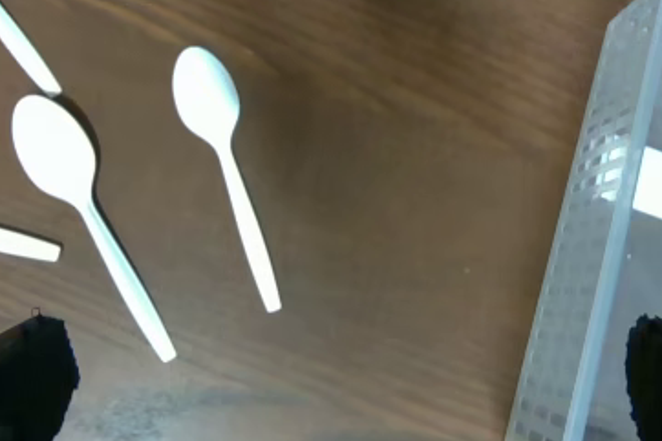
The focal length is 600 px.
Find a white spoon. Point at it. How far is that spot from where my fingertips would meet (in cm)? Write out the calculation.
Where the fingertips would meet: pixel (336, 352), depth ≈ 9.5 cm
White spoon: pixel (52, 141), depth ≈ 34.2 cm
Ahead = object depth - fingertip depth = 34.2 - 9.5 = 24.7 cm
Right of the fingertips ≈ -16.7 cm
Down from the fingertips ≈ -3.4 cm
Straight-line distance = √(ahead² + right² + down²) = √(24.7² + (-16.7)² + (-3.4)²) = 30.0 cm
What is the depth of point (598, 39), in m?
0.422
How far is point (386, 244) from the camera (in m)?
0.365
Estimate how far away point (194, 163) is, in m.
0.358
